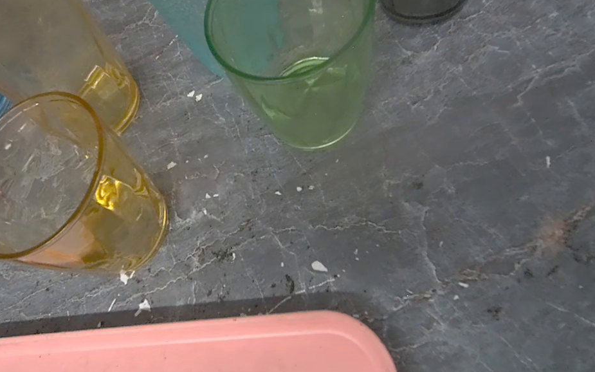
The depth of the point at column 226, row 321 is 23.8 cm.
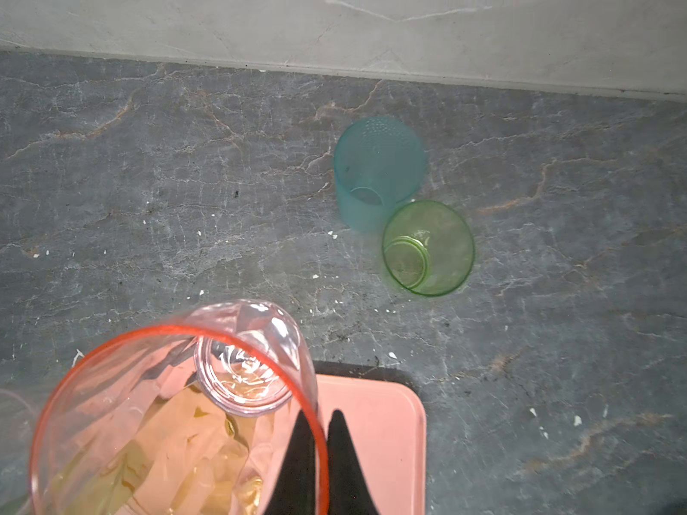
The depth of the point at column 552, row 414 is 33.4 cm.
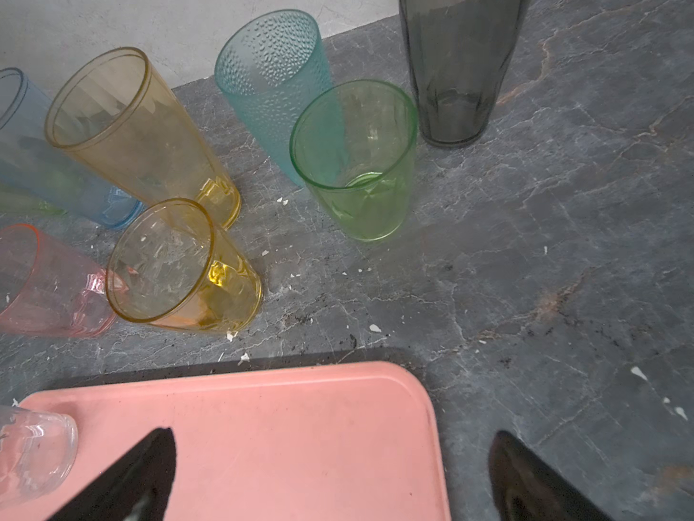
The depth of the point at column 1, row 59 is 40.4 cm.
